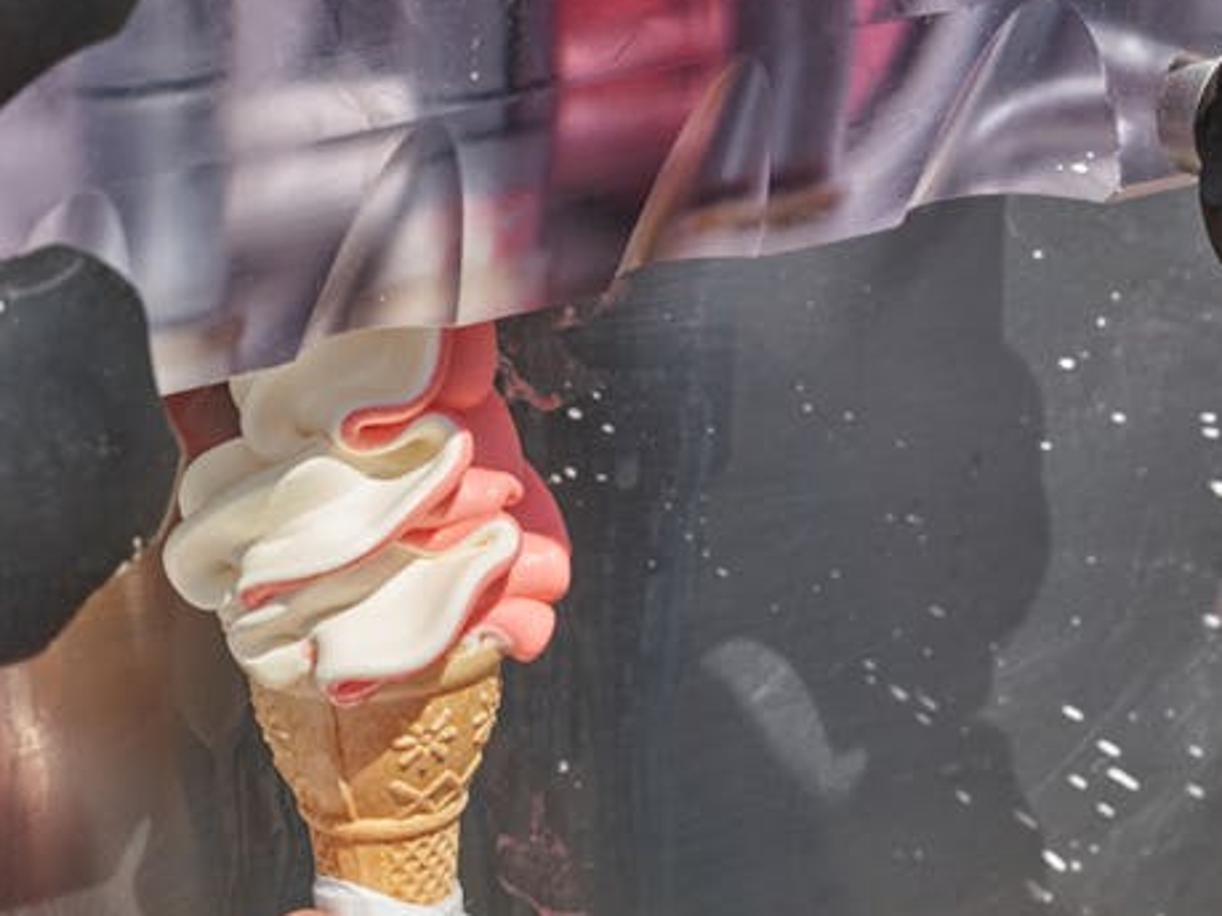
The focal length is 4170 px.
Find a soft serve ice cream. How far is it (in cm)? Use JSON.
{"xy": [379, 603], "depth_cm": 78.9}
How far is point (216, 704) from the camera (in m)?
0.877
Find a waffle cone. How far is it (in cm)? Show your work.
Pixel: (387, 773)
Edges: (334, 877), (456, 653)
Apparent size = sqrt((456 - 334)^2 + (877 - 653)^2) = 255 px
Physical size ≈ 5.0 cm
Depth = focal length * physical size / apparent size = 4170 * 5.0 / 255 = 81.8 cm
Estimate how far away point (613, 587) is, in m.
0.940
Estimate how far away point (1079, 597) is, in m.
1.027
